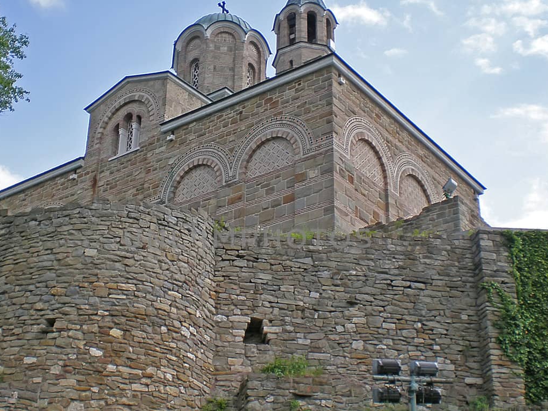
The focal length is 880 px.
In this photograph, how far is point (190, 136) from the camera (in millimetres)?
23282

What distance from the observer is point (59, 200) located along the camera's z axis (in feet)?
84.1

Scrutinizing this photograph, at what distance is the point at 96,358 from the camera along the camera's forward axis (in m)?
12.6

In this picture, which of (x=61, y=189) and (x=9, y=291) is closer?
(x=9, y=291)

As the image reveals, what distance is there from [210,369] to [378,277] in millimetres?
3494

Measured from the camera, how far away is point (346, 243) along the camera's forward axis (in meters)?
15.9

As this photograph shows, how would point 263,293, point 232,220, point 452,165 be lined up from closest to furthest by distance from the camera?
1. point 263,293
2. point 232,220
3. point 452,165

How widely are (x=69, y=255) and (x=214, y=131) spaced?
9.64 metres

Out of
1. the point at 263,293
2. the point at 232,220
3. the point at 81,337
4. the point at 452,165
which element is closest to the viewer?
the point at 81,337

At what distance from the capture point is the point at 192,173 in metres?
22.8

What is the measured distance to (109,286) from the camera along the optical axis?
43.7 feet

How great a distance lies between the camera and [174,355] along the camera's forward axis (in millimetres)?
13318

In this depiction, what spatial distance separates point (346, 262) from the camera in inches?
615

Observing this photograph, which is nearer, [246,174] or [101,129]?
[246,174]

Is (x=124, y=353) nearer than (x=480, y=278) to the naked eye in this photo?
Yes

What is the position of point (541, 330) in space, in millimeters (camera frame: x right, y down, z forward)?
(4525, 2110, 15020)

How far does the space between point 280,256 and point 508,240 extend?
4106mm

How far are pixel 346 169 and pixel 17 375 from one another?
9719 millimetres

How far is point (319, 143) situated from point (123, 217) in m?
7.27

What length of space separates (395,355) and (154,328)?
4.16 metres

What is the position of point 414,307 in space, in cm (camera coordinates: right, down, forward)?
(244, 177, 1536)

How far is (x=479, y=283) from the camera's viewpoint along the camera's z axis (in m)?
15.6

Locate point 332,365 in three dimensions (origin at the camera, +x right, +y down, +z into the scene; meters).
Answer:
(0.96, 2.62, 14.48)
